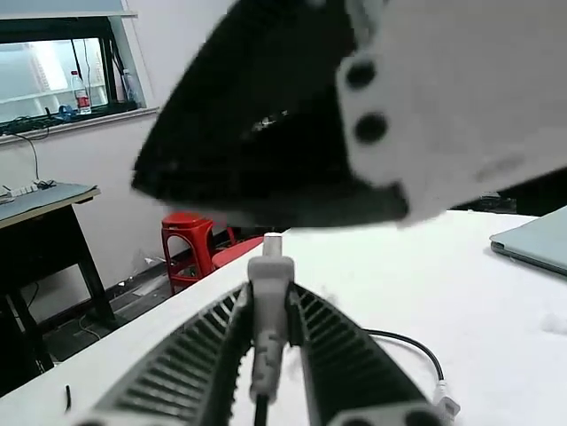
**What's the distance from my viewpoint to the spot at (263, 397)?
Options: 49 millimetres | 108 millimetres**
108 millimetres

**When you look at this picture and think about how far things are from the camera, which would you say is nearer, the spot at (192, 409) or the white plug @ (270, 271)?
Options: the spot at (192, 409) | the white plug @ (270, 271)**
the spot at (192, 409)

**What distance is there between the white plug @ (270, 271) and the spot at (193, 347)?
Options: 155 millimetres | 38 millimetres | 77 millimetres | 19 millimetres**
38 millimetres

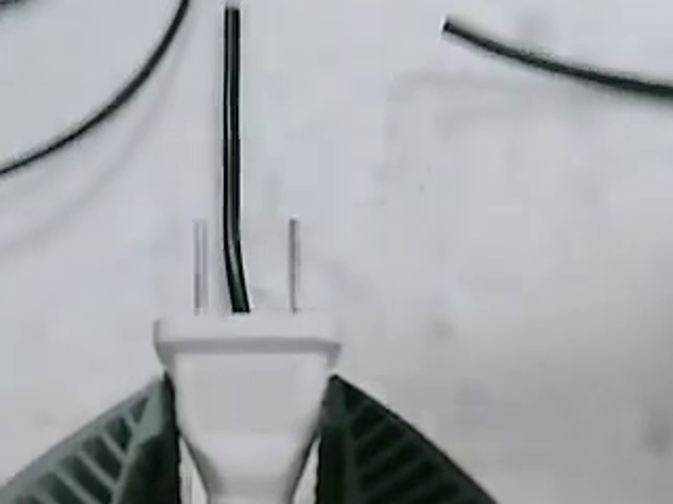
**What's the distance from my viewpoint to the white plug @ (245, 357)?
Options: 226 millimetres | 131 millimetres | 76 millimetres**
131 millimetres

**When you look at this picture and think about how far things are from the camera, which would you say is nearer, the spot at (254, 351) or the spot at (304, 91)?
Options: the spot at (304, 91) | the spot at (254, 351)**
the spot at (254, 351)

**What distance is there between the white plug @ (245, 357) and the spot at (220, 306)?
Options: 144 millimetres | 16 millimetres | 33 millimetres | 69 millimetres**
144 millimetres

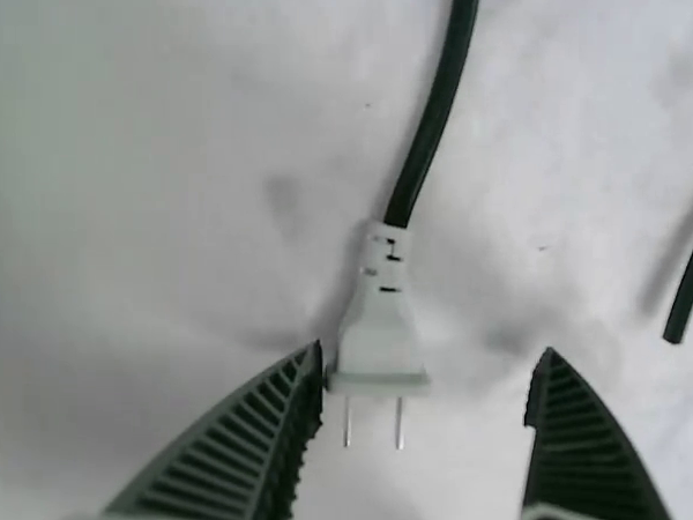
**What's the distance from my viewpoint to the grey two-prong plug @ (381, 341)?
Options: 123 millimetres | 73 millimetres**
123 millimetres

**What distance is there between the spot at (395, 384) and the grey two-prong plug @ (381, 341)?
Options: 23 millimetres | 11 millimetres**
11 millimetres

